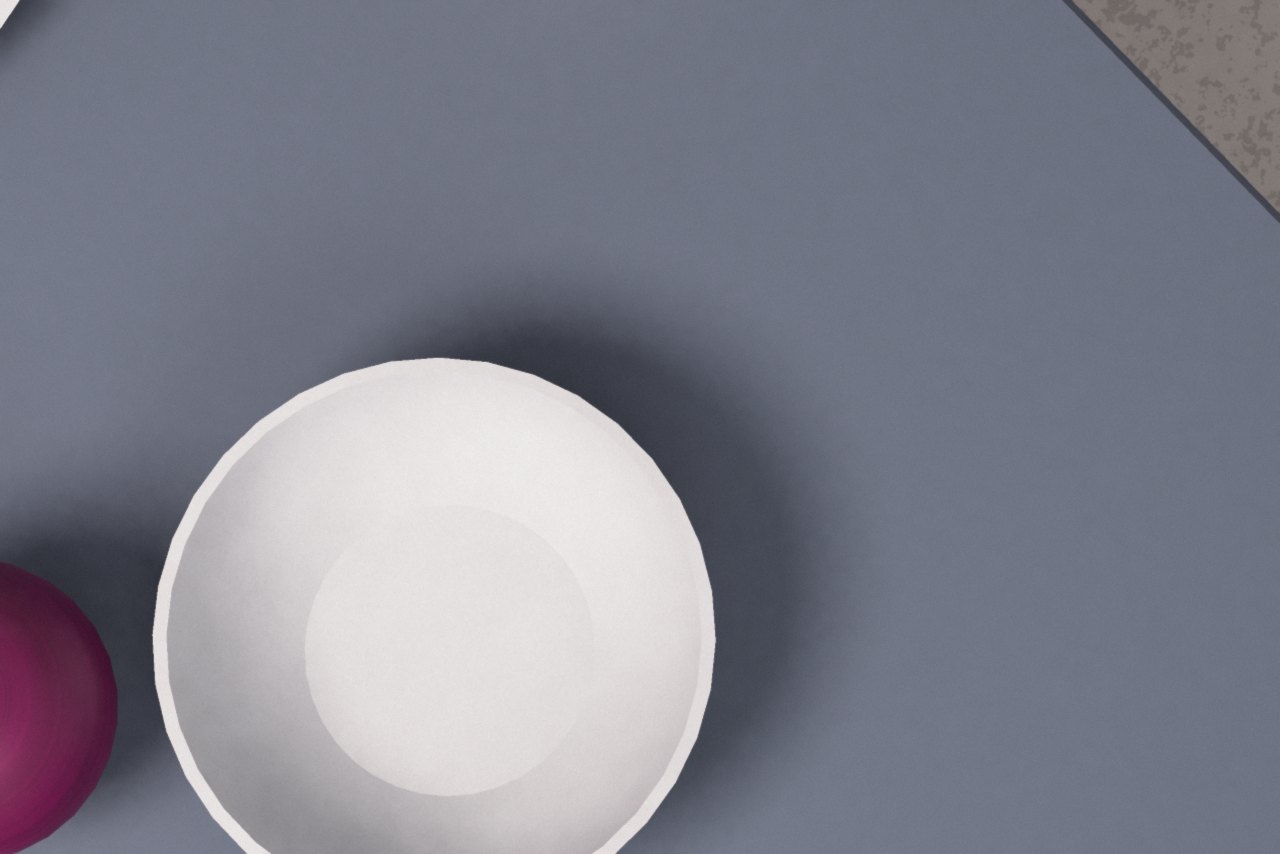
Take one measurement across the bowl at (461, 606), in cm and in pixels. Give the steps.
Real size ≈ 12.2 cm
Endpoints: (156, 606), (712, 606)
Size in the image = 712 - 156 = 556 px
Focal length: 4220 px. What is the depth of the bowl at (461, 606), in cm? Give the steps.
Distance = focal length × real size / size in the image = 4220 × 12.2 / 556 = 92.6 cm
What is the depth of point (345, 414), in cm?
93.7
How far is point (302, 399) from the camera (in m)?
0.927
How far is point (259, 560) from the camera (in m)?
0.946
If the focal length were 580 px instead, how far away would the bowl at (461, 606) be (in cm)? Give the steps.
Distance = focal length × real size / size in the image = 580 × 12.2 / 556 = 12.7 cm
